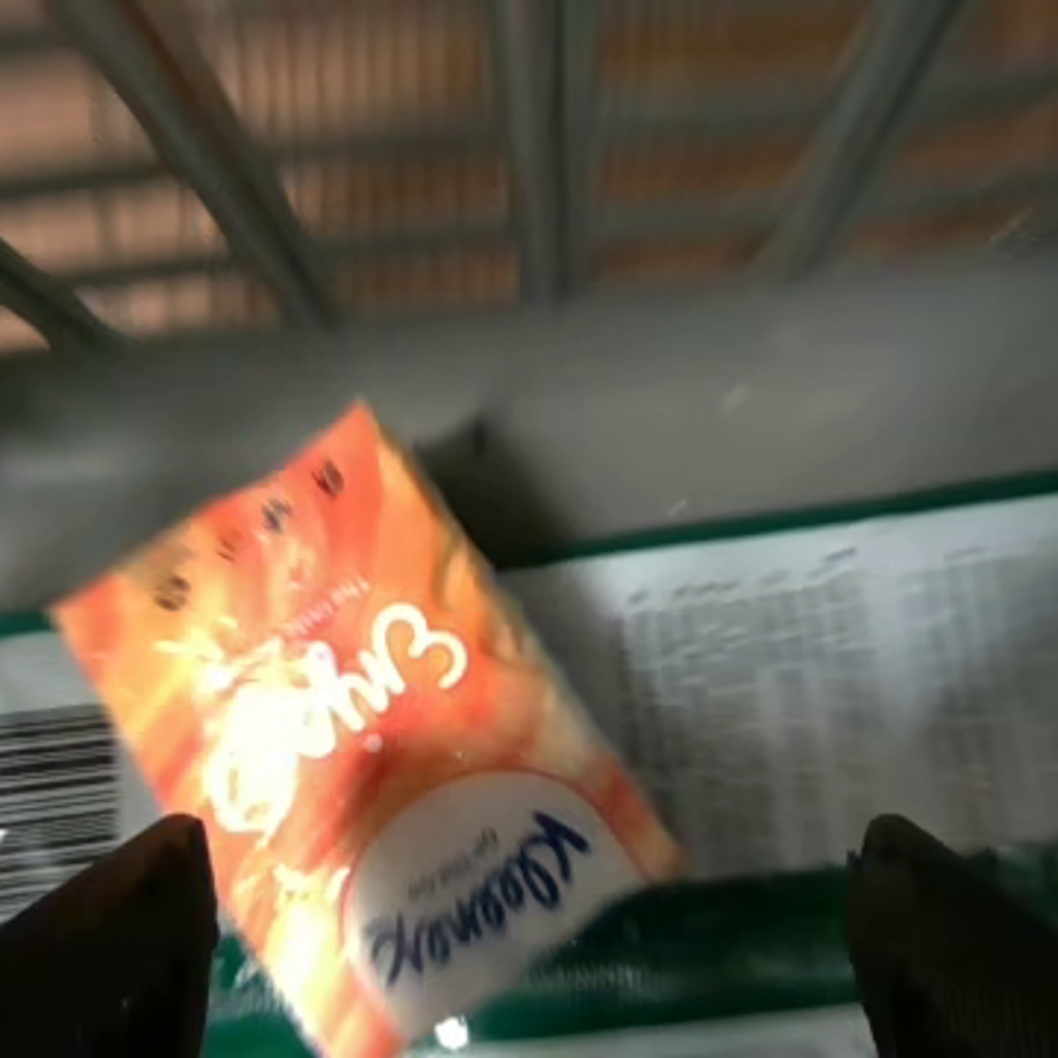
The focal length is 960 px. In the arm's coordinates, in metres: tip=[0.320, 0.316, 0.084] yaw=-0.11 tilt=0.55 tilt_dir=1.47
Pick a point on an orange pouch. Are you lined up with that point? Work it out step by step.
Orange pouch: at (348, 709)
Spot straight below the gripper: (520, 820)
Offset right in the image ~ -0.023 m
Offset up in the image ~ 0.013 m
Image right, in the arm's axes = (cos(yaw), sin(yaw)) = (cos(-0.11), sin(-0.11)) = (0.994, -0.110)
Image up, in the arm's axes = (-sin(yaw), cos(yaw)) = (0.110, 0.994)
Move = offset right * image right + offset up * image up = -0.023 * (0.994, -0.110) + 0.013 * (0.110, 0.994) = (-0.021, 0.015) m
New position = tip + move = (0.320, 0.316) + (-0.021, 0.015) = (0.299, 0.331) m
Length of the move = sqrt((-0.021)**2 + 0.015**2) = 0.026 m
Lined up (within 0.02 m)? 0.026 >= 0.02, so no
